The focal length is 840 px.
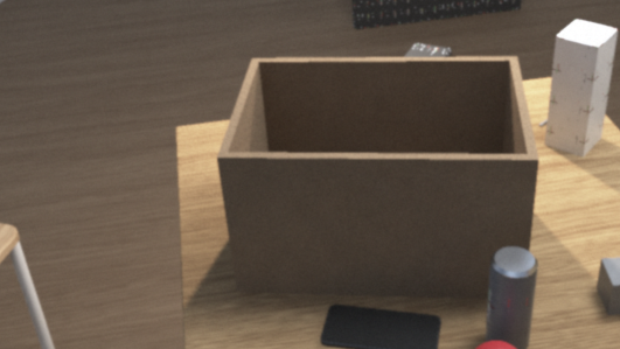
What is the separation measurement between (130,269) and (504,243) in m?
1.647

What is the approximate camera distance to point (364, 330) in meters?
1.053

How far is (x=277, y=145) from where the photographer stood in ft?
4.241

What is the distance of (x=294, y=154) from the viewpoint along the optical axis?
100.6 cm

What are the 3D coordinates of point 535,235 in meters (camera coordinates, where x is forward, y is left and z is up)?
(1.195, -0.322, -0.087)

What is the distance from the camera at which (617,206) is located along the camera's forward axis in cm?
123.7

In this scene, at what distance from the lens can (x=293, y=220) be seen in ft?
3.461

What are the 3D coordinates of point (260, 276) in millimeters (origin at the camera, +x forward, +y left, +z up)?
(1116, 65, -135)

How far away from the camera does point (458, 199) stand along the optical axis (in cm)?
100.9

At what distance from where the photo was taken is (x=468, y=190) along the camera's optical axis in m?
1.001

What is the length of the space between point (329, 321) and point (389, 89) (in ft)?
1.163

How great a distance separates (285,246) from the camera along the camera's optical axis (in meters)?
1.082

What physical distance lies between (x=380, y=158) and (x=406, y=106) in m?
0.260

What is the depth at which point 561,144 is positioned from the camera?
4.460 ft

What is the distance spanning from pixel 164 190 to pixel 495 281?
1.970 metres

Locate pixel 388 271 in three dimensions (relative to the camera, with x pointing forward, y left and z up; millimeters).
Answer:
(1087, -101, -125)

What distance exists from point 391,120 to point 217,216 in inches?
11.85
